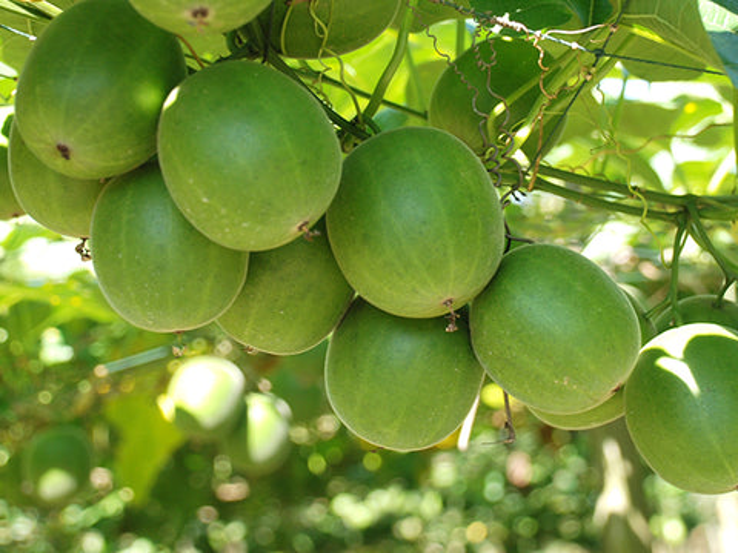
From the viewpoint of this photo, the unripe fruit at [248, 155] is thirty-four centimetres away.
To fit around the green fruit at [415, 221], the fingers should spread five centimetres.
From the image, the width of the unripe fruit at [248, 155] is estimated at five centimetres.
